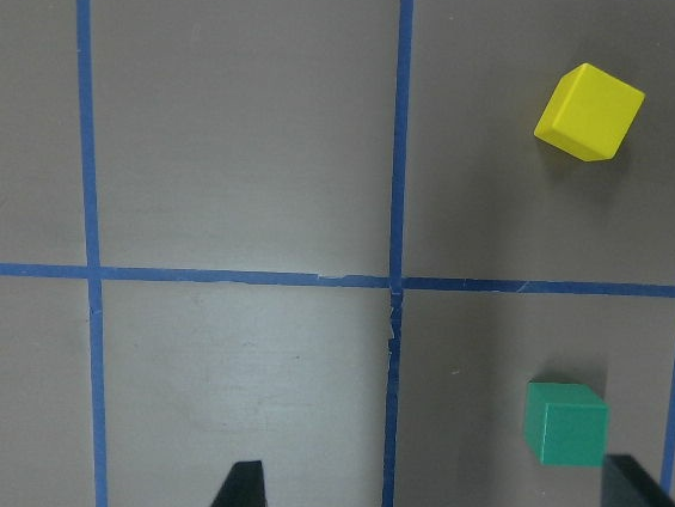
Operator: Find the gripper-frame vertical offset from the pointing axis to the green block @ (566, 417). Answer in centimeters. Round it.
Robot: 8 cm down
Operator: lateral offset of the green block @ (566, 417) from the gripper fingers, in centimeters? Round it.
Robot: 12 cm right
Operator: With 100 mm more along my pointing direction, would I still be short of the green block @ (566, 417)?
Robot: yes
